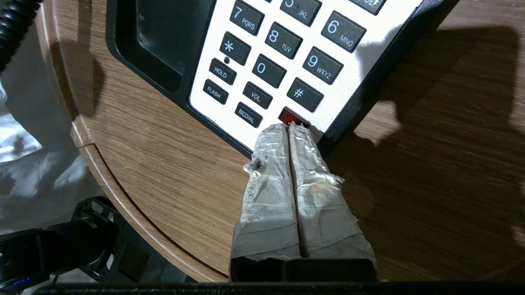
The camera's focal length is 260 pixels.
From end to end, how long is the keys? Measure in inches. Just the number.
0.5
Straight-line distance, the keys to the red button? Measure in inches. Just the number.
0.9
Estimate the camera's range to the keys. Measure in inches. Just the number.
4.5
